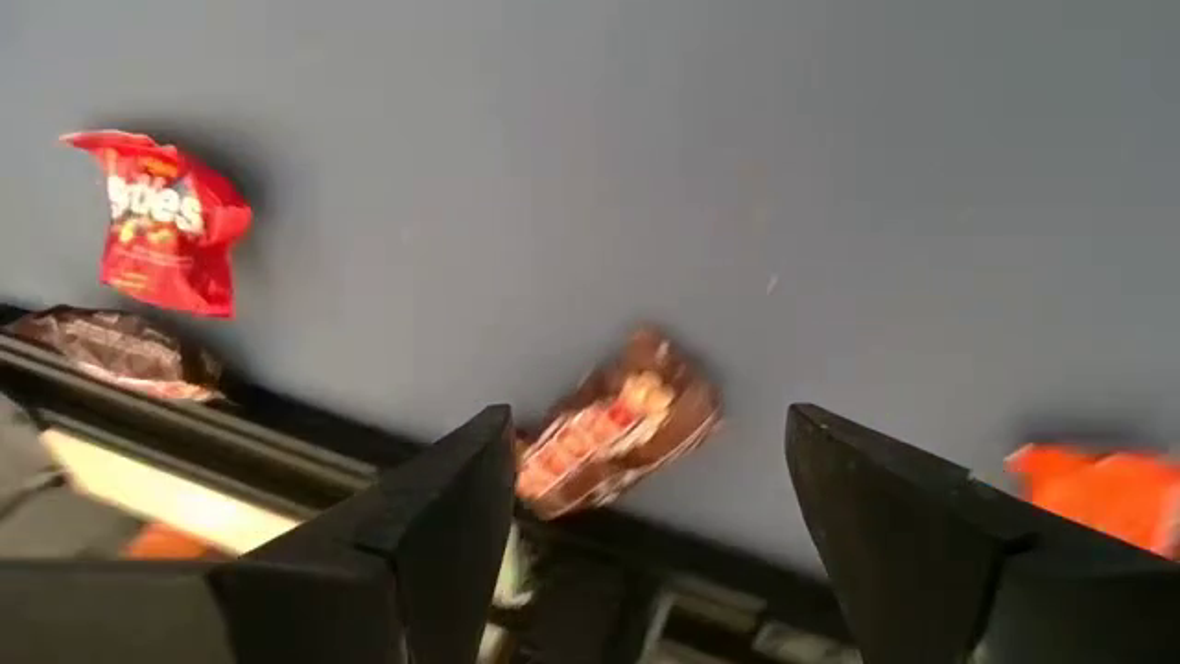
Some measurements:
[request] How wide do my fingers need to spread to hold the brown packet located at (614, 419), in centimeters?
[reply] 3.6cm.
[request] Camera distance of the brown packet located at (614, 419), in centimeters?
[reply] 18.7cm.
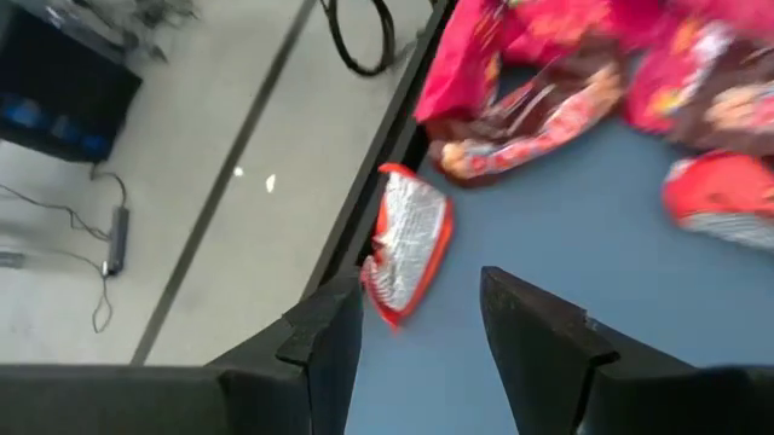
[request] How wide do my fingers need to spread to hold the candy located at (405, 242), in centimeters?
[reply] 3.1cm.
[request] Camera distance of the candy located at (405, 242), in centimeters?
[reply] 16.3cm.
